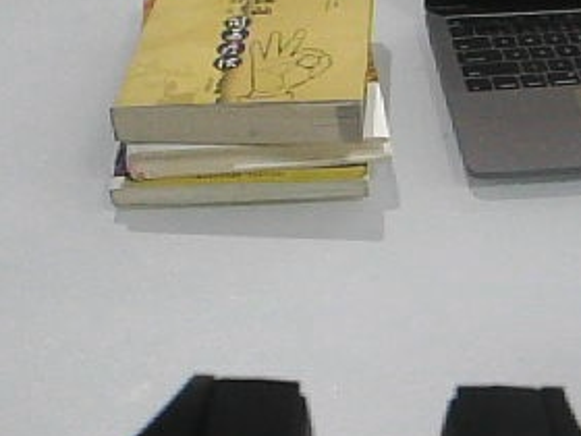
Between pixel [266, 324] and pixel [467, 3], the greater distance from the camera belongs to pixel [467, 3].
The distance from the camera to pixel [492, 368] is 502 millimetres.
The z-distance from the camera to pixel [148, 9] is 737 millimetres.
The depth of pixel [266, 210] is 613 millimetres.
